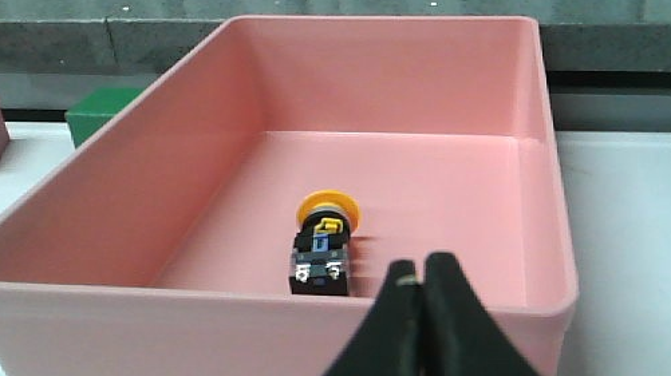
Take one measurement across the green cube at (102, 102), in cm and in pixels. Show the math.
Real size ~ 5.2 cm
Edges: (69, 131), (121, 87)
Apparent size = sqrt((121 - 69)**2 + (131 - 87)**2) = 68 px
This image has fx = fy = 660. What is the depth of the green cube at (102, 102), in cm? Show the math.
Depth = focal length * real size / apparent size = 660 * 5.2 / 68 = 50.5 cm
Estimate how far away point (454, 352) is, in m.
0.081
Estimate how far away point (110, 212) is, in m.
0.350
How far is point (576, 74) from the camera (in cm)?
53.2
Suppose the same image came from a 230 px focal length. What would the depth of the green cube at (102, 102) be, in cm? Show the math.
Depth = focal length * real size / apparent size = 230 * 5.2 / 68 = 17.6 cm
